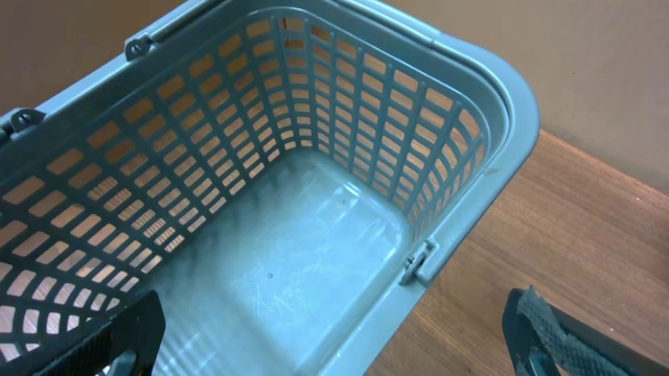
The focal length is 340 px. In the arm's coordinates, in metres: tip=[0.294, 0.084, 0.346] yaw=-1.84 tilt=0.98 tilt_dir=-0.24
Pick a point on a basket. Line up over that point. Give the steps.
Basket: at (261, 175)
Spot straight below the gripper: (339, 340)
Error right in the picture ≈ -0.119 m
Error up in the picture ≈ 0.244 m
Picture right, in the arm's axes = (cos(yaw), sin(yaw)) = (cos(-1.84), sin(-1.84)) = (-0.266, -0.964)
Picture up, in the arm's axes = (-sin(yaw), cos(yaw)) = (0.964, -0.266)
Move = error right × picture right + error up × picture up = -0.119 × (-0.266, -0.964) + 0.244 × (0.964, -0.266) = (0.267, 0.050) m
Goal = tip + move = (0.294, 0.084) + (0.267, 0.050) = (0.561, 0.134) m
Distance to move = √(0.267² + 0.050²) = 0.272 m
Lined up to begin with (within 0.02 m)? 0.272 ≥ 0.02, so no
